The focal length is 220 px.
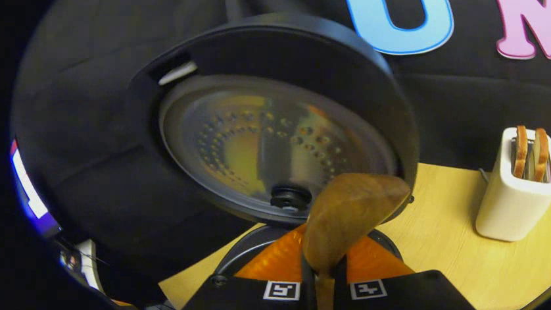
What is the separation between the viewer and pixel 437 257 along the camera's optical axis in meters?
0.248

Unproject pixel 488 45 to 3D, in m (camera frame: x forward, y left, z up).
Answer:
(0.245, -0.524, 0.303)

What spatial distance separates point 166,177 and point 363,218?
101.9 centimetres

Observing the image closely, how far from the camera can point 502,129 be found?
0.351m

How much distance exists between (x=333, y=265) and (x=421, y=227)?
0.360 m

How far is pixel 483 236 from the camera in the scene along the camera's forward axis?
21.9 centimetres

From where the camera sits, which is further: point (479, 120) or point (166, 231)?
point (166, 231)

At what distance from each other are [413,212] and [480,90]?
420 mm

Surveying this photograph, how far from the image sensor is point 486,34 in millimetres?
227

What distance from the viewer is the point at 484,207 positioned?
223 mm

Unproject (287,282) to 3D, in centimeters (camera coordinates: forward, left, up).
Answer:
(7.6, -0.1, -6.3)

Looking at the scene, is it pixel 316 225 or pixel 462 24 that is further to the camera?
pixel 462 24

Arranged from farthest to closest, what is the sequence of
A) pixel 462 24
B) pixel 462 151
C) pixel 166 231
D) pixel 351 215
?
pixel 166 231 > pixel 462 151 > pixel 462 24 > pixel 351 215

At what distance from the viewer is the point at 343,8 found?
40.0 cm

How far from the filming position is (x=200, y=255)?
948mm

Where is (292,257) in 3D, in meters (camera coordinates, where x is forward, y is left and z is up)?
(0.101, -0.006, -0.062)

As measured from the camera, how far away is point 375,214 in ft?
0.260

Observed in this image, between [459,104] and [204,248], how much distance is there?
127.9 cm

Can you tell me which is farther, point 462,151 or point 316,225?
point 462,151

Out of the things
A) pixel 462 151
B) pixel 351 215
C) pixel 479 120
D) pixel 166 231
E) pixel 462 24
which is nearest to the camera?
pixel 351 215

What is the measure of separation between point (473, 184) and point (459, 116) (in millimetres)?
231

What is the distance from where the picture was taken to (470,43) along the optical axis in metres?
0.277

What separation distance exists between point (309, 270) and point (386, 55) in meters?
0.557
